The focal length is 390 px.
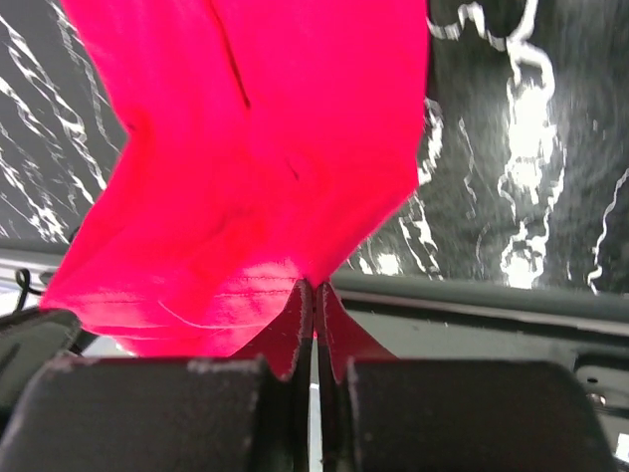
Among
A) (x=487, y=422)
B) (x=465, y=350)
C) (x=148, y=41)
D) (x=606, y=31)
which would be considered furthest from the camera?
(x=465, y=350)

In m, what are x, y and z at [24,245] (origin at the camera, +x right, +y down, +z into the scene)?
(-0.375, 0.012, 0.503)

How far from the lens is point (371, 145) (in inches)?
8.34

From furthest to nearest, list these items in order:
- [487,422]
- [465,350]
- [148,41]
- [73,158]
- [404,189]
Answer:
[73,158], [465,350], [148,41], [404,189], [487,422]

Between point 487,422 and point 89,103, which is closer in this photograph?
point 487,422

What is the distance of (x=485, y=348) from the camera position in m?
0.286

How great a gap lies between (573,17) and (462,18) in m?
0.044

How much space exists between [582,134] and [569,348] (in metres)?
0.150

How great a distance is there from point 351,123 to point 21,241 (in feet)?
1.628

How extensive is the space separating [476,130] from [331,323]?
0.150m

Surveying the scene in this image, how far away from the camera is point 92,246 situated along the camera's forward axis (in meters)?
0.234

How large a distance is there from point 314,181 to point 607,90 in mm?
145

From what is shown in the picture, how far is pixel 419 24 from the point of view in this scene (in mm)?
181

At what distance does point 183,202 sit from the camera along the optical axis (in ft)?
0.842

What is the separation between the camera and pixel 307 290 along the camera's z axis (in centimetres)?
13.3

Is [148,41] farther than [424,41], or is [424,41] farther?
[148,41]

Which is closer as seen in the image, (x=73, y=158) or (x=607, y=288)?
(x=607, y=288)

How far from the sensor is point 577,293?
23.1 cm

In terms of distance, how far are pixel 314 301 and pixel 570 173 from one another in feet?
0.517

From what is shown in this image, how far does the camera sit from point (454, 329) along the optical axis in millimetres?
288

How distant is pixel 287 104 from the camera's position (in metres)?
0.220

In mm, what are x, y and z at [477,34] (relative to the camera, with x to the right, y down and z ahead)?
(74, -92, 176)

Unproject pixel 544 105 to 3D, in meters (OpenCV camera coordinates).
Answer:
(0.109, -0.062, 0.181)
